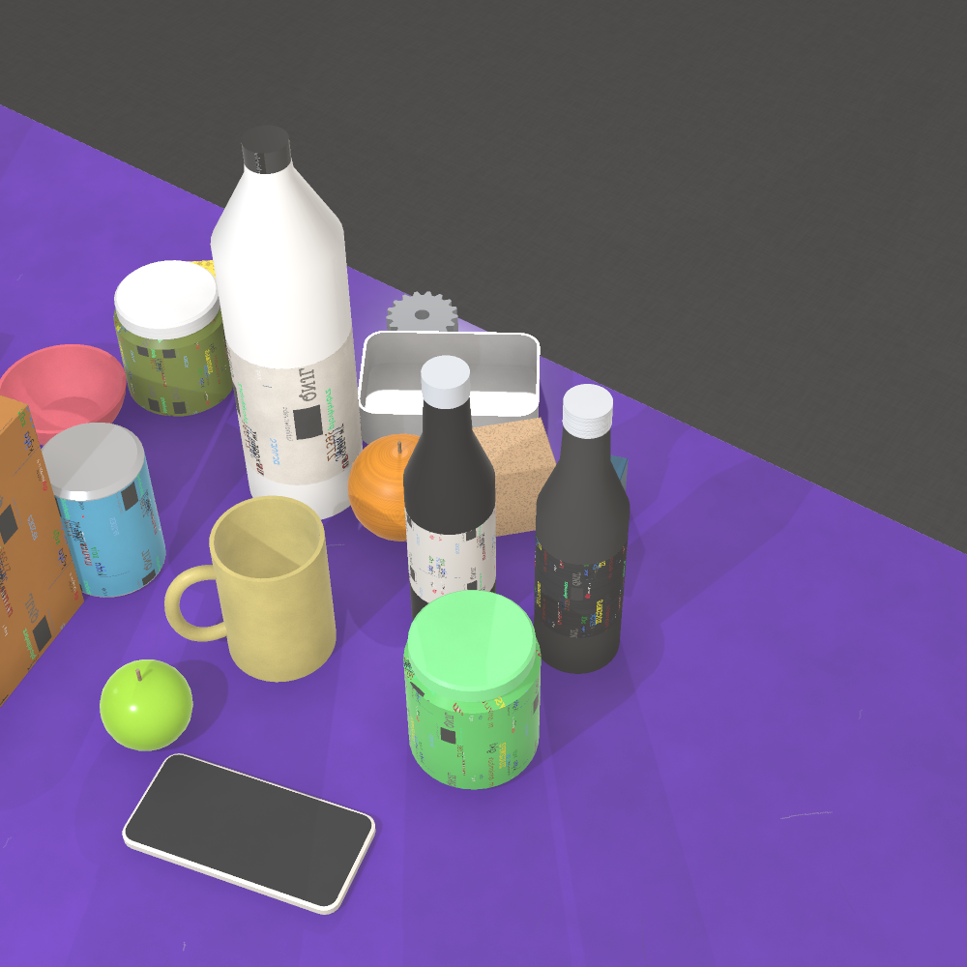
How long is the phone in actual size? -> 5.9 in
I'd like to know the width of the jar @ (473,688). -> 3.3 in
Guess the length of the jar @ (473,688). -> 5.1 in
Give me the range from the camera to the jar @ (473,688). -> 40.6 in
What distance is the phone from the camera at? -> 42.5 in
